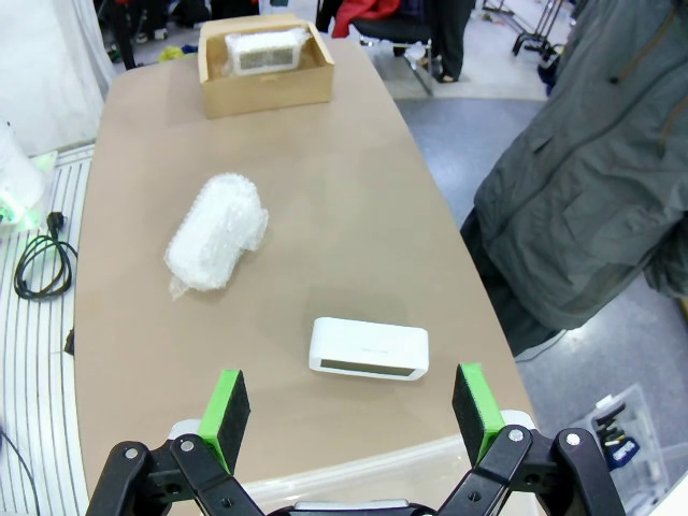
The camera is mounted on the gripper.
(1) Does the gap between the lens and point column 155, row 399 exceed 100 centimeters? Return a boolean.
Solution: false
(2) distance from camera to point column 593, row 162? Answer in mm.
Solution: Close to 445 millimeters.
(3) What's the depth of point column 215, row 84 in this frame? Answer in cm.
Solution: Somewhere near 61.0 centimeters.
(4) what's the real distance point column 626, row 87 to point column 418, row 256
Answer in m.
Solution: They're about 0.385 meters apart.
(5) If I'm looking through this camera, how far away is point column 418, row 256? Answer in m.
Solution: Estimated at 0.572 meters.
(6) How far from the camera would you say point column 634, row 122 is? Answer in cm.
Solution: Its depth is about 37.2 centimeters.
